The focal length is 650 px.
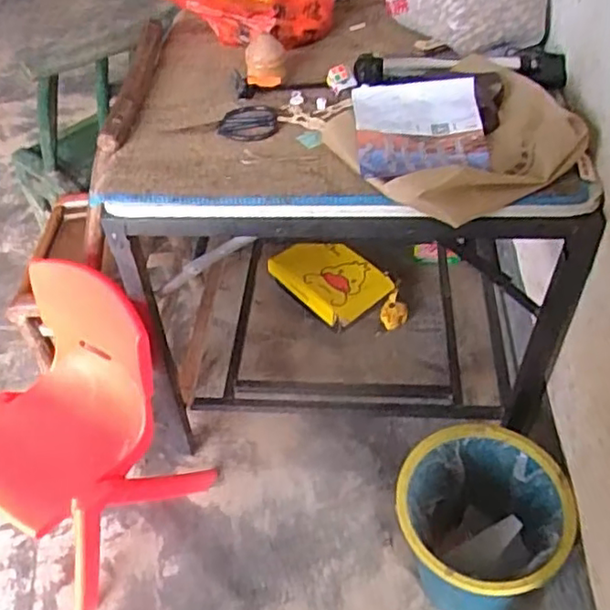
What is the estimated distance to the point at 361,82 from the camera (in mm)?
999

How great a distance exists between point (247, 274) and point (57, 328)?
0.643 m

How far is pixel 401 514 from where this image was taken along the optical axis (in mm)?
989

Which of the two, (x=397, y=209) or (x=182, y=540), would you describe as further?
(x=182, y=540)

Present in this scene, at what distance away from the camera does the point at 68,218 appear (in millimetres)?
1500

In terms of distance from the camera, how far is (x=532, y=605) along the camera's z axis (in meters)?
1.128

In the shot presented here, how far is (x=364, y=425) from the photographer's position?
1368mm

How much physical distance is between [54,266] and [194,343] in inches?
20.64

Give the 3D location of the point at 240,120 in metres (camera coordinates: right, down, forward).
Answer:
(-0.101, -0.290, 1.006)

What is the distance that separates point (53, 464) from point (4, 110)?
1.878 metres

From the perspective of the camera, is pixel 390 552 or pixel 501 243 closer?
pixel 390 552

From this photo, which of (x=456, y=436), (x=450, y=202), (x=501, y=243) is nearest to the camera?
(x=450, y=202)

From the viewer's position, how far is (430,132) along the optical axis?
0.917 metres

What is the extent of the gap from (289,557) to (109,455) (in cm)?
39.3

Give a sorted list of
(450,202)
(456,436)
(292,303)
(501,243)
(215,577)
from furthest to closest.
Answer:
(292,303)
(501,243)
(215,577)
(456,436)
(450,202)

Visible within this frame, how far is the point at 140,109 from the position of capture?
1.042 metres

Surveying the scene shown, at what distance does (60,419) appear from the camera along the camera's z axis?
1172mm

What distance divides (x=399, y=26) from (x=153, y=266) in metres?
0.864

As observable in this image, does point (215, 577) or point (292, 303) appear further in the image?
point (292, 303)

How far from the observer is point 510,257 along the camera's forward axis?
1411mm

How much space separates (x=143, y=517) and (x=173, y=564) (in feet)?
0.418

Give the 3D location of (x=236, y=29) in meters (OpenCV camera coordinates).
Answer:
(-0.123, -0.491, 1.137)

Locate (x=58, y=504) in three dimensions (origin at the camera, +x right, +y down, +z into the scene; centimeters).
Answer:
(-39.6, 32.0, 104.4)
